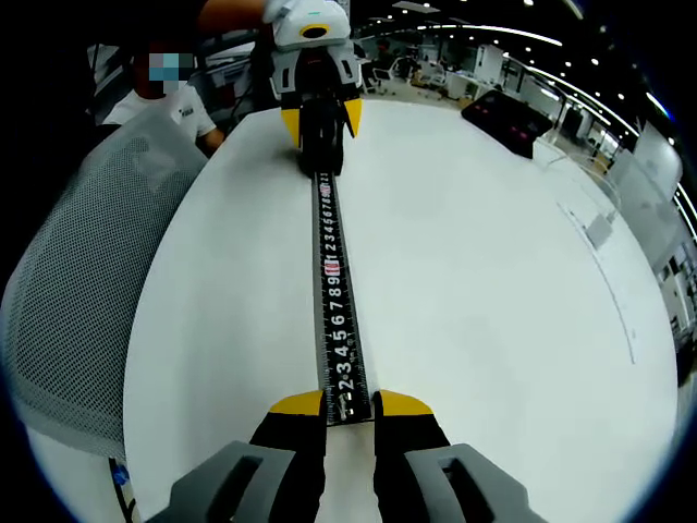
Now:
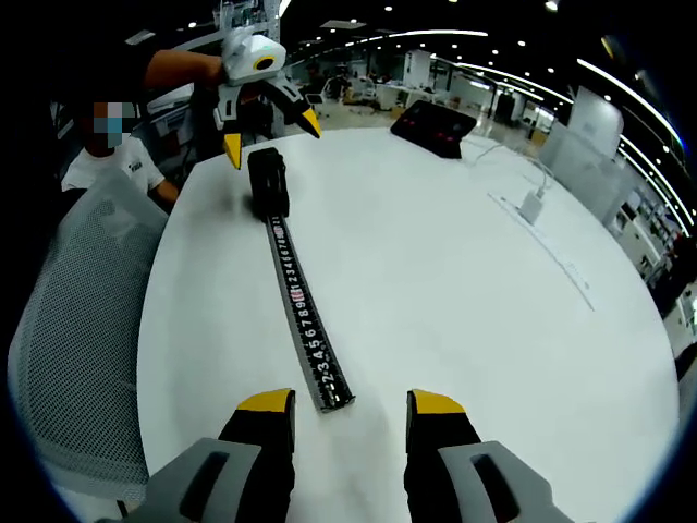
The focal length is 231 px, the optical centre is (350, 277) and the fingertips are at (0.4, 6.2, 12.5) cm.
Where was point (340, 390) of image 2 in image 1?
[358, 403]
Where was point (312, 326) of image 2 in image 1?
[341, 311]
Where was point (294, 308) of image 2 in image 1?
[324, 284]
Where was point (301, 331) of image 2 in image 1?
[326, 316]
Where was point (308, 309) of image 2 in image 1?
[342, 289]
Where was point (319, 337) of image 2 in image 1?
[348, 327]
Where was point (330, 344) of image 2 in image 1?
[359, 339]
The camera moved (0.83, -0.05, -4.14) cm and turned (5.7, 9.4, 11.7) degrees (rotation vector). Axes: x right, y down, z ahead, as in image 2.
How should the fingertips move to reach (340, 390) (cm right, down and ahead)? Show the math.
Same point in image 1: (358, 403)
Lens distortion: large, but it mostly cancels out here
Without the rotation = (358, 403) rotated by (-5.7, -9.4, -11.7) degrees = (349, 434)
Disparity in y = 434 − 390 = 44 px
Pixels from centre = 434 − 277 = 157 px
Depth = (focal length × move down − pixels from centre × move ahead) ÷ disparity = (231 × (-0.05) − 157 × (-4.14)) ÷ 44 = (-11.55 − (-649.98)) ÷ 44 = 638.43 ÷ 44 = 14.5 cm
Right of the camera ≈ -0.7 cm
Down from the camera ≈ 7.7 cm
Offset = (right, down, depth) − fingertips = (-0.7, 7.7, 14.5) − (0.4, 6.2, 12.5) = (-1.1, 1.5, 2.0) cm
Would the fingertips close on that exact spot? no
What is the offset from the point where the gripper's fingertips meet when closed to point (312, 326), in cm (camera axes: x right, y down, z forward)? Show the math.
Same point in image 1: (341, 311)
Lens distortion: too large to triangulate
Estimated depth ≈ 18.6 cm
Right of the camera ≈ -3.2 cm
Down from the camera ≈ 4.0 cm
Offset = (right, down, depth) − fingertips = (-3.2, 4.0, 18.6) − (0.4, 6.2, 12.5) = (-3.6, -2.2, 6.1) cm
Would the fingertips close on that exact spot? no
